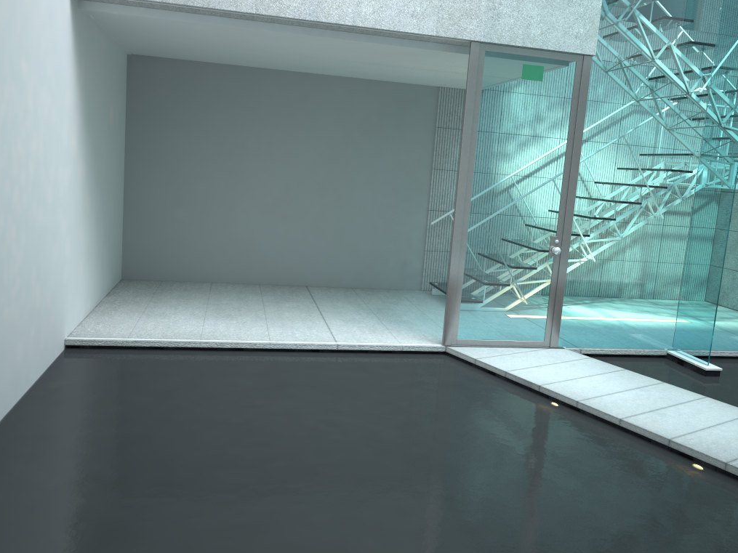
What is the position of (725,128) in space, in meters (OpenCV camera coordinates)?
(2.44, -1.02, 4.38)

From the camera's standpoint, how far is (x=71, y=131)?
3.84 metres

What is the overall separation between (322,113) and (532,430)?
377 centimetres

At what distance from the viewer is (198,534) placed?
216 centimetres

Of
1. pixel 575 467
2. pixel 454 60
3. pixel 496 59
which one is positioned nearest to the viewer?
pixel 575 467

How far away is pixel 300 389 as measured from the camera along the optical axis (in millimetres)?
3591

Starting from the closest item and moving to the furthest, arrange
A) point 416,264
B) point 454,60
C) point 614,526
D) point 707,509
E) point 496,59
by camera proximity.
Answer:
point 614,526 → point 707,509 → point 496,59 → point 454,60 → point 416,264

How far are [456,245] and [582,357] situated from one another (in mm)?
1170

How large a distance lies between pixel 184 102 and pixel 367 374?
3.24 m

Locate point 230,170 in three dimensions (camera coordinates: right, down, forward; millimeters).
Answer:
(-1272, -978, 5903)

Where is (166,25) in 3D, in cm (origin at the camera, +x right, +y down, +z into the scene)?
(-133, -164, 415)

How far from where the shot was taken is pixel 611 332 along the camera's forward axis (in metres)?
4.73

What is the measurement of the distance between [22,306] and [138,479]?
119cm

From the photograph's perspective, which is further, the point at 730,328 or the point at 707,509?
the point at 730,328

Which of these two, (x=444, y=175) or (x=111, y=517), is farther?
(x=444, y=175)

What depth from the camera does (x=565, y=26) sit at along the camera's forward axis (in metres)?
4.22

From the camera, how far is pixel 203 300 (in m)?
5.29

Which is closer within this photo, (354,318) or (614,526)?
(614,526)

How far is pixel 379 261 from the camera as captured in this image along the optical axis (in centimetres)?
634

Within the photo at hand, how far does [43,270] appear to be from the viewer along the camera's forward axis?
3437mm

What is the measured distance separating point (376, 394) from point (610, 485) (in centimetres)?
131

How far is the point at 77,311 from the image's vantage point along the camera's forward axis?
4250mm

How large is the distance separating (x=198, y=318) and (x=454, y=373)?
6.28 ft
